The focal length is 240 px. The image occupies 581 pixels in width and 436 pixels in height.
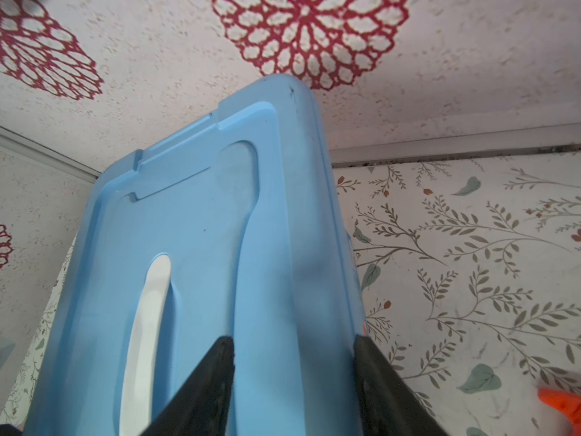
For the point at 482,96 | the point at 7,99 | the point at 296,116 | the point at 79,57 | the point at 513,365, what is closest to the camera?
the point at 296,116

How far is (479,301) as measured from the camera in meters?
0.222

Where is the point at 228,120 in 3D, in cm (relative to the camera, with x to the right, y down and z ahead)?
(-4.6, -6.7, 17.8)

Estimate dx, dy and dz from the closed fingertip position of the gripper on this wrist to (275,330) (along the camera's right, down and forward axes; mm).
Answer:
(-8, 5, 30)

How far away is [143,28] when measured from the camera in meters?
0.253

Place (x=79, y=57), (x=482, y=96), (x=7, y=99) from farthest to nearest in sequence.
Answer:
(x=7, y=99) > (x=79, y=57) > (x=482, y=96)

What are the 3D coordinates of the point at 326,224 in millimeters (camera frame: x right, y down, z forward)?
(17, 3, 117)

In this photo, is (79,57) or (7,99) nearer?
(79,57)

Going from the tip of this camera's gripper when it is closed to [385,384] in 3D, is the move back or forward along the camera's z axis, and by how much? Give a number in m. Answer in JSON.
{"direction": "back", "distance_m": 0.027}

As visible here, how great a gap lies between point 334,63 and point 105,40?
0.861ft

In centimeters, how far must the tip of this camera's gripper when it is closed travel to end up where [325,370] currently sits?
1.5

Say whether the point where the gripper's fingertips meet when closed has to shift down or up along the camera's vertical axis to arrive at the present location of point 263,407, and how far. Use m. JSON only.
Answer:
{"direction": "down", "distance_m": 0.036}

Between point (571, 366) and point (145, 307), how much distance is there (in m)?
0.322

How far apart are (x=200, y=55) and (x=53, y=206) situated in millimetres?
662

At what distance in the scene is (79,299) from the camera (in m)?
0.225

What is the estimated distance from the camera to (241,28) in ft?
0.764

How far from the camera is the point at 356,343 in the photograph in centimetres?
9.1

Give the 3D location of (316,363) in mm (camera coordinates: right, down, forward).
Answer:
(10, 54, 98)

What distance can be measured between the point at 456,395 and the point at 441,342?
3.9 centimetres

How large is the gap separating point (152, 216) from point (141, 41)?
0.655 feet

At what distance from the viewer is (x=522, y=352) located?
20.0 centimetres

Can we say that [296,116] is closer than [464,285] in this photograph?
Yes

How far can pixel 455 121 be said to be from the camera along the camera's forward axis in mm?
281

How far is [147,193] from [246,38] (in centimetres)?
17.2

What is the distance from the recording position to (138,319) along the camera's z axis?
176mm

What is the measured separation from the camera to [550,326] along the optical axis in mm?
197

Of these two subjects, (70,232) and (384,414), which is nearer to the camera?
(384,414)
